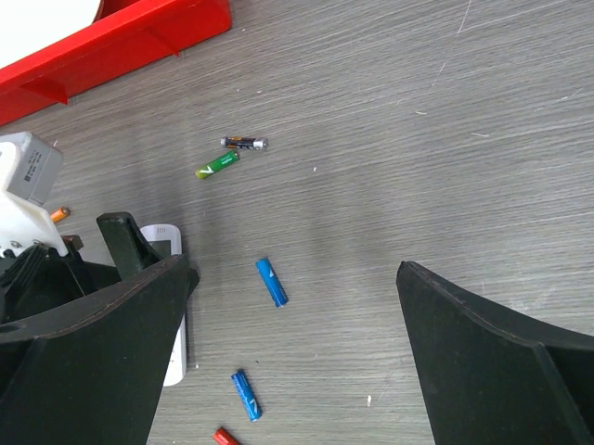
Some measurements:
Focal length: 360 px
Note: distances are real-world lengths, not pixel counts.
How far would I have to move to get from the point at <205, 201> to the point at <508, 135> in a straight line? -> About 0.258 m
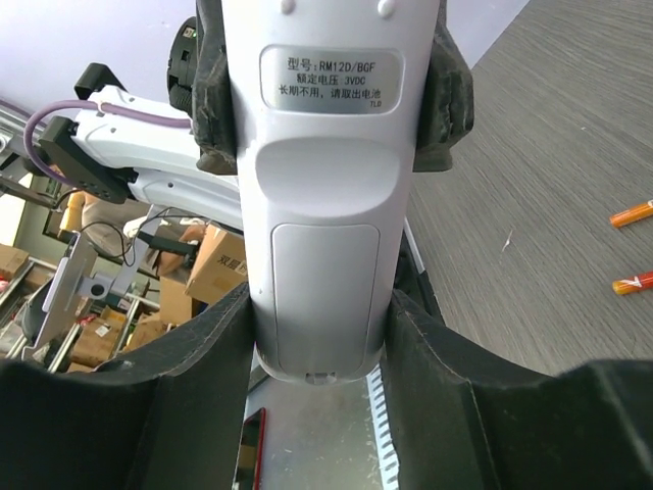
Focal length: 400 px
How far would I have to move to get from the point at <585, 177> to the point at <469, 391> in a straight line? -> About 0.365 m
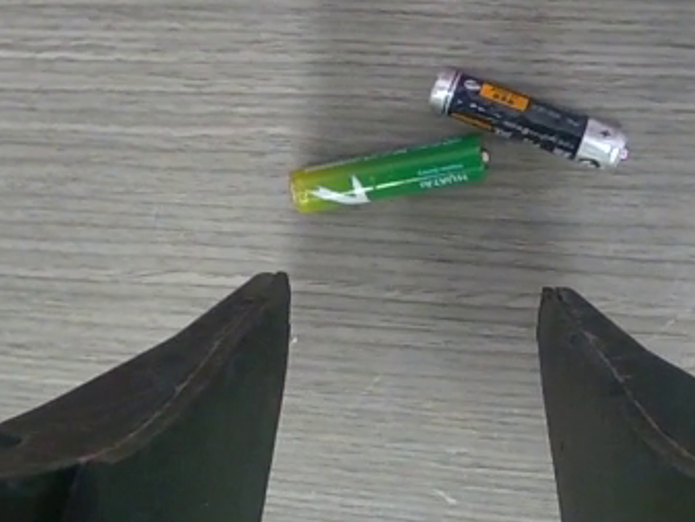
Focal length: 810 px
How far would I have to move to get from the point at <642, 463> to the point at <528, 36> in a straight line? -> About 0.112 m
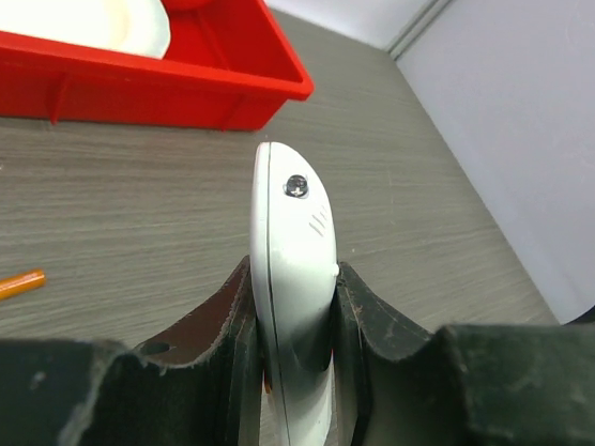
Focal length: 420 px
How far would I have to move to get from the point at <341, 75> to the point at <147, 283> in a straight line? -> About 0.482 m
